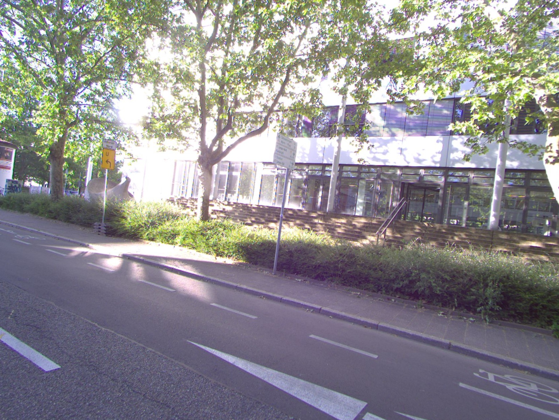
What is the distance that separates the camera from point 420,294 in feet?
24.3

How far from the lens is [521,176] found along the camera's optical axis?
2152 cm

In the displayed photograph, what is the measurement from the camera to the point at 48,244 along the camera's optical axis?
402 inches

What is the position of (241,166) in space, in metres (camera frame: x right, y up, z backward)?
(-3.62, 4.01, -32.93)

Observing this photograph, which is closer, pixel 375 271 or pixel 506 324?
pixel 506 324

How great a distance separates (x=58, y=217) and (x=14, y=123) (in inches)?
1343

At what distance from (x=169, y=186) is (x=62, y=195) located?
44.7 feet

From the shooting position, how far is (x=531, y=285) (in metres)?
6.62

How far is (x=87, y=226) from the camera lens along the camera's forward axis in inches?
564

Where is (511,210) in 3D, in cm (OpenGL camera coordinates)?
(3135, -11, -4692)

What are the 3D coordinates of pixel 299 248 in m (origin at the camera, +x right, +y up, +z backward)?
(0.55, -1.03, -9.57)

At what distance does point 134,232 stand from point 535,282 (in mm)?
11832

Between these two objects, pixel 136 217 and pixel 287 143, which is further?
pixel 136 217

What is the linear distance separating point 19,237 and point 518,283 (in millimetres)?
13399

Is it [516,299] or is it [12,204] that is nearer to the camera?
[516,299]

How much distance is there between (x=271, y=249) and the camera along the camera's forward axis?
9965 millimetres

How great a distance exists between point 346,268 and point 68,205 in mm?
12809

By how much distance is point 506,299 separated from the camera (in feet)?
22.5

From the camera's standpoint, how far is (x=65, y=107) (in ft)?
50.1

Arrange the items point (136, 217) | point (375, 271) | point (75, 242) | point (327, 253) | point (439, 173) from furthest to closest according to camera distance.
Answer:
1. point (439, 173)
2. point (136, 217)
3. point (75, 242)
4. point (327, 253)
5. point (375, 271)

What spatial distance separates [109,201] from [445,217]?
17.2 meters

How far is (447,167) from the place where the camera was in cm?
1932

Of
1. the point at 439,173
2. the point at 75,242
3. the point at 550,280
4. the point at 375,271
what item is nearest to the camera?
the point at 550,280
